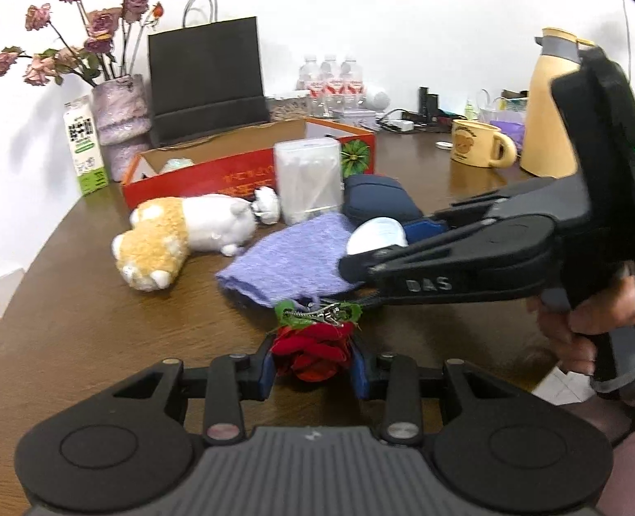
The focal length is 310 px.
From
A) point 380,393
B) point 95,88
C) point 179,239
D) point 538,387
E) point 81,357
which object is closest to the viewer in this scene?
point 380,393

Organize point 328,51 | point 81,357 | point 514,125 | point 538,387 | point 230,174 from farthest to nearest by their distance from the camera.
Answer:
point 328,51 > point 514,125 > point 230,174 > point 81,357 > point 538,387

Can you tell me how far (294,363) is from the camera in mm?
125

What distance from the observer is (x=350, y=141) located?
38.0 centimetres

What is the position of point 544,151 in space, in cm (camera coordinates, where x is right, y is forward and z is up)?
(42.6, 43.4, 20.3)

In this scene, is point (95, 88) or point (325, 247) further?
point (95, 88)

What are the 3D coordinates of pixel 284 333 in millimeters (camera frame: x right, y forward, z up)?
(-14, 127, -32)

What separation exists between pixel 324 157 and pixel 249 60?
0.469 m

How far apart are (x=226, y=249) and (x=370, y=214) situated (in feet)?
0.436

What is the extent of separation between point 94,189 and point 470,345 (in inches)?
30.40

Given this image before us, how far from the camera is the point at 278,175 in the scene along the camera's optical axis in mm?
297

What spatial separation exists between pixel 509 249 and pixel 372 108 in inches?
32.94

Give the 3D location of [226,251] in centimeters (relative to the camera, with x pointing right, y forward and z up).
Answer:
(-8.3, 27.3, 0.6)

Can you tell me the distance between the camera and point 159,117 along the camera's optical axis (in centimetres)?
56.1

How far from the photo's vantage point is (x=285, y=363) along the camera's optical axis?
4.97 inches

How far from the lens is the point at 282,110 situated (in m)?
0.671

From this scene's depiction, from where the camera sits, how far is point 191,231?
0.259m

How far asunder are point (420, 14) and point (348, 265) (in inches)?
40.71

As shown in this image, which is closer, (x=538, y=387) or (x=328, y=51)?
(x=538, y=387)

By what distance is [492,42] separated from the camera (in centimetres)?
87.8

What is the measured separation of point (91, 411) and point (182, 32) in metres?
0.728

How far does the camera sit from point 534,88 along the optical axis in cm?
40.6

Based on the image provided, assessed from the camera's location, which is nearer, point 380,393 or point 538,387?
point 380,393
